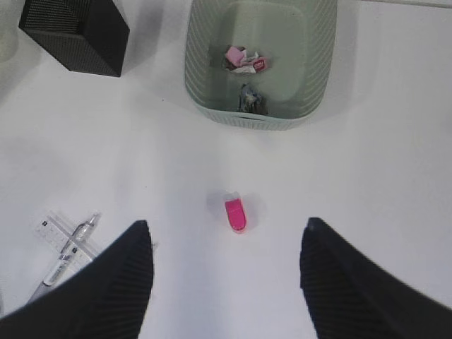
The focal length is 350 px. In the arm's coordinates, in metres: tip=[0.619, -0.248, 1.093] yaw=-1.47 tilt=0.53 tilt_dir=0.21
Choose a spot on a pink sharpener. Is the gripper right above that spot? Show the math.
Pink sharpener: pixel (234, 207)
Going straight down, the gripper lands at: (235, 201)
Error right in the picture ≈ -0.001 m
Error up in the picture ≈ -0.007 m
Picture right, in the arm's axes = (cos(yaw), sin(yaw)) = (cos(-1.47), sin(-1.47)) = (0.101, -0.995)
Picture up, in the arm's axes = (-sin(yaw), cos(yaw)) = (0.995, 0.101)
Move = error right × picture right + error up × picture up = -0.001 × (0.101, -0.995) + (-0.007) × (0.995, 0.101) = (-0.007, 0.000) m
Target = tip + move = (0.619, -0.248) + (-0.007, 0.000) = (0.612, -0.248) m
Length of the move = √((-0.007)² + 0.000²) = 0.007 m
Lined up (within 0.02 m)? 0.007 < 0.02, so yes
